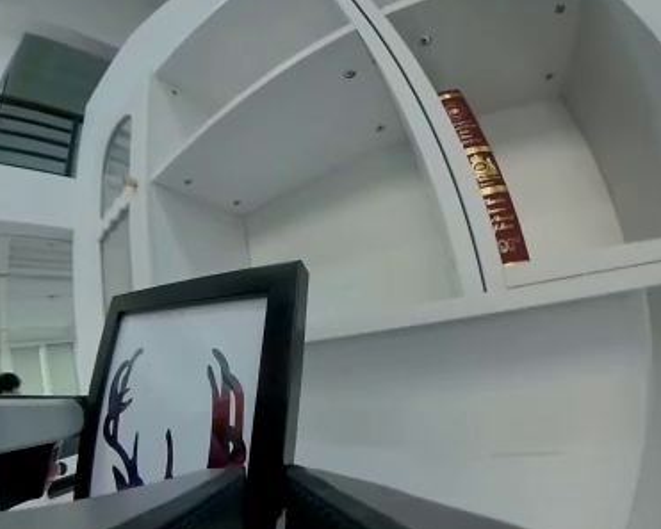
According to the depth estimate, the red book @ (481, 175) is 278 mm from the camera.
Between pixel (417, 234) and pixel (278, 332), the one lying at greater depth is pixel (417, 234).
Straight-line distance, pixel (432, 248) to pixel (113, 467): 474 mm.
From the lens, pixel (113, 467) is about 84 mm away.
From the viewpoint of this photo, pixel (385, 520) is 53 mm away.
